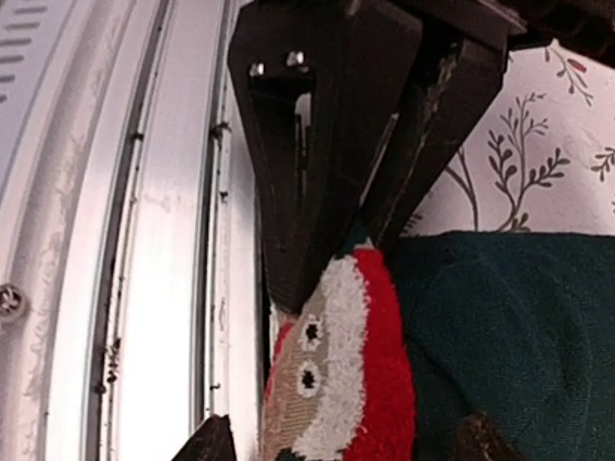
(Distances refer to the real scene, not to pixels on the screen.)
What distance is there between point column 253, row 152 and point column 133, row 301?
Answer:
5.6 centimeters
What distance is there between point column 578, row 198 and point column 140, row 379?
Answer:
16.7 centimeters
What distance is there between point column 450, row 198 and point column 240, row 280?
Answer:
7.7 centimeters
Judging by depth only, is point column 63, row 37 nearer to the viewer than point column 253, row 152? Yes or no?
Answer:
no
